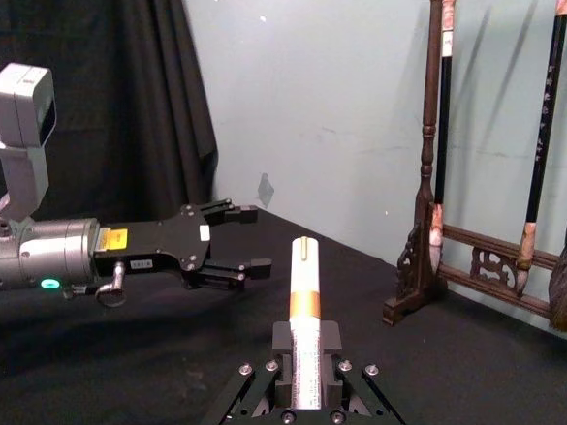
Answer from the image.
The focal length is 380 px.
(1) Depth-wise, how much farther is point x=67, y=100 than the yellow label at x=123, y=238?
Solution: 48.6 centimeters
(2) Is point x=432, y=274 more in the foreground than point x=112, y=74? Return a boolean.
Solution: True
(3) Checking: how far is point x=449, y=310 from my camera right now?
Solution: 42.6 centimeters
(4) So which is further, point x=547, y=40 or point x=210, y=133?
Solution: Point x=210, y=133
(5) Can you estimate how far point x=449, y=310 is from the yellow label at x=123, y=238?
Solution: 35.0 centimeters
(6) What depth would a depth sensor at the camera report for point x=473, y=24?
Solution: 37.3 centimeters
(7) Next, the distance between point x=547, y=40 and point x=432, y=274.
Solution: 23.9 centimeters
